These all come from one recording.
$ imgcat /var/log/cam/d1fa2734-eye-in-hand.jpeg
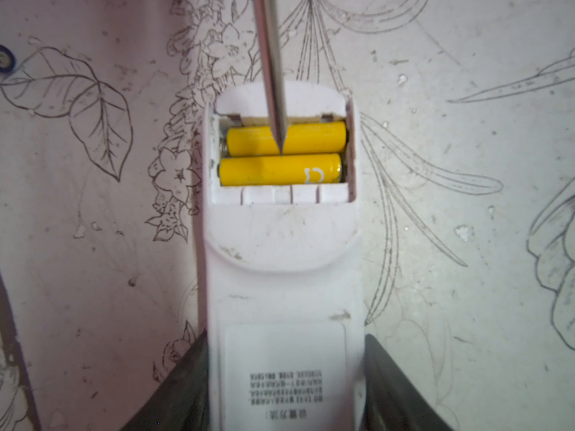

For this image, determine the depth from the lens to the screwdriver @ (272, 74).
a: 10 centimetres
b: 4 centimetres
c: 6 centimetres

c

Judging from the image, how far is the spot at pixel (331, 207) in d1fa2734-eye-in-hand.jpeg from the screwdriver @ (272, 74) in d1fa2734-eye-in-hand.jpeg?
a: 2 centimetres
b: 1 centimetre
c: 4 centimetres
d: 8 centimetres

c

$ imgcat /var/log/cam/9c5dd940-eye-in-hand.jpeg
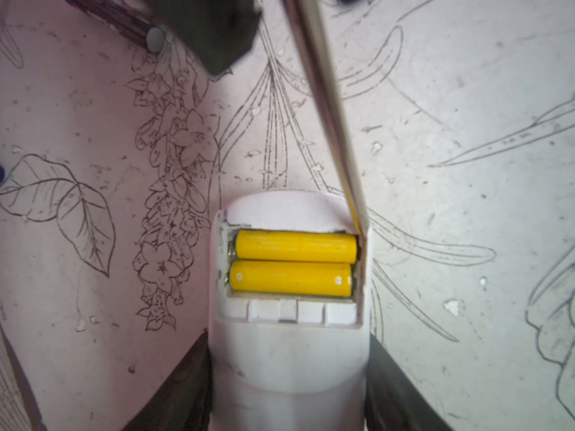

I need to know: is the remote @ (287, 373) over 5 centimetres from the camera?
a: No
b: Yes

b

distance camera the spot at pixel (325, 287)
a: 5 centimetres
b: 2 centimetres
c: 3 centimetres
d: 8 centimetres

d

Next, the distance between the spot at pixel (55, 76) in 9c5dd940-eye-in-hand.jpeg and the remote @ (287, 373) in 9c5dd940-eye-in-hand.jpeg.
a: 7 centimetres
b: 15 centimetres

b

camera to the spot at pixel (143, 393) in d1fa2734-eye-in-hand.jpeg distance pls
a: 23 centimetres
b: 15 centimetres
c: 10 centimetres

c

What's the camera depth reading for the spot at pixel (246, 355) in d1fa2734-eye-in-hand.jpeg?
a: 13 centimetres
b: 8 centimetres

b

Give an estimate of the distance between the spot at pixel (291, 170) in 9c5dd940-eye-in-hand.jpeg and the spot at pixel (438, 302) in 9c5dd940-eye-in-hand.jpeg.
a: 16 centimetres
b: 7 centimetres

b

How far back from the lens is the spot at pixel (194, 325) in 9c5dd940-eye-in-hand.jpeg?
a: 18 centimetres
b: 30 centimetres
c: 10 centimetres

c

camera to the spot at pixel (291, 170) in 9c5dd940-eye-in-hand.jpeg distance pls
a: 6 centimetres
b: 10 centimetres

b

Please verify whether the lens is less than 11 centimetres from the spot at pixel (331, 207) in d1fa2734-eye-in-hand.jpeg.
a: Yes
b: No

a

